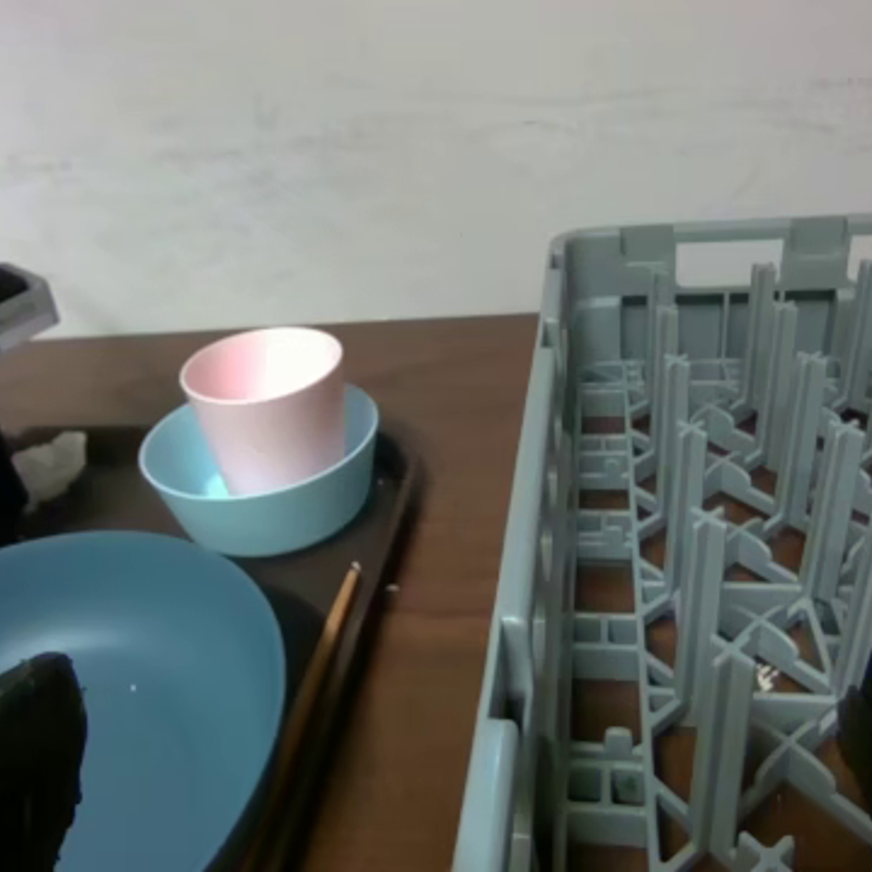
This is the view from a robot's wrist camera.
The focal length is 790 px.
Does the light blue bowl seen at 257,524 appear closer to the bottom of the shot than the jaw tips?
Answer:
No.
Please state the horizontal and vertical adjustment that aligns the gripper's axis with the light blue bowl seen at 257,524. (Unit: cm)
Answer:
It's 9.1 cm left and 11.6 cm down.
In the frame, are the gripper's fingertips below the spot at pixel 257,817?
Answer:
No.
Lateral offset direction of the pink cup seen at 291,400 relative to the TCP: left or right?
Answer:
Left.
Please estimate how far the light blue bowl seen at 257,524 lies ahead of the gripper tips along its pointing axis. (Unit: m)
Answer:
Approx. 0.237 m.
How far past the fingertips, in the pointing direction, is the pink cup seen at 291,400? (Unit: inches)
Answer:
The pink cup seen at 291,400: 9.7 in.
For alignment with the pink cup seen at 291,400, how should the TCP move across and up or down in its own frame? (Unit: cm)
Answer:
It's 7.2 cm left and 5.8 cm down.
